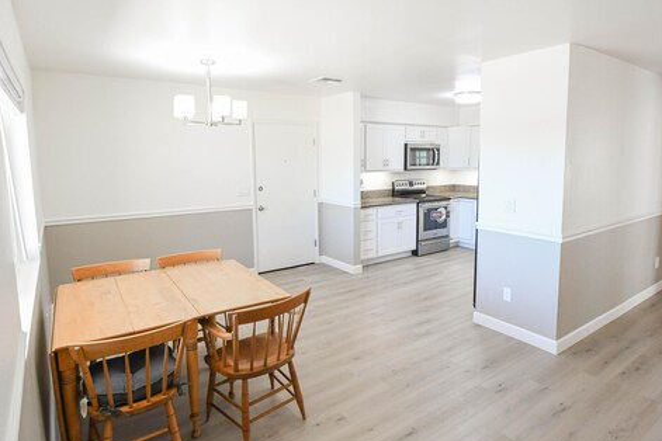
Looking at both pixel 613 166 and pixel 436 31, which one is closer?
pixel 436 31

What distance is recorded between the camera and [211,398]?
2690 millimetres

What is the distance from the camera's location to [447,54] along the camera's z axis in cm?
327

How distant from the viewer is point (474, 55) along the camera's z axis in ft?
10.8

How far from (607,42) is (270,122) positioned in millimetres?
3755

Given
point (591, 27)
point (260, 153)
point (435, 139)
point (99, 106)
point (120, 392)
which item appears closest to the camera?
point (120, 392)

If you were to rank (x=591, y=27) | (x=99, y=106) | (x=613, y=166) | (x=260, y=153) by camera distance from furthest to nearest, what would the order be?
(x=260, y=153) > (x=99, y=106) > (x=613, y=166) > (x=591, y=27)

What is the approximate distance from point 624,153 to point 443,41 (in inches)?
85.7

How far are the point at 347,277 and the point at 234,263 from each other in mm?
2297

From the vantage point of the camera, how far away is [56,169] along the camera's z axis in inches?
163

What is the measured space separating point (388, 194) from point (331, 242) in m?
1.48

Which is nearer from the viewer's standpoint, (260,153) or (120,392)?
(120,392)

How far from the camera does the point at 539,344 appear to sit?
136 inches

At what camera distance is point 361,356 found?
3407 millimetres

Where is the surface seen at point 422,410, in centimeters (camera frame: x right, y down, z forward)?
(59, 122, 270)

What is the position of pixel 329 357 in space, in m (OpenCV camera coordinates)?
(0.00, 1.10, 3.40)

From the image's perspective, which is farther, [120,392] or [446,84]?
[446,84]

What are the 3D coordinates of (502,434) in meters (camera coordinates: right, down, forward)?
(1.02, 1.26, 2.47)

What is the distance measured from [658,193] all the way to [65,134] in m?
6.22

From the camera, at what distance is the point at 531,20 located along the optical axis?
243 centimetres

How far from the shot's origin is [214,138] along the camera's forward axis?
499cm

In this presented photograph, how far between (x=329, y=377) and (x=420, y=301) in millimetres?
1799

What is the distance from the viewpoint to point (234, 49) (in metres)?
3.17
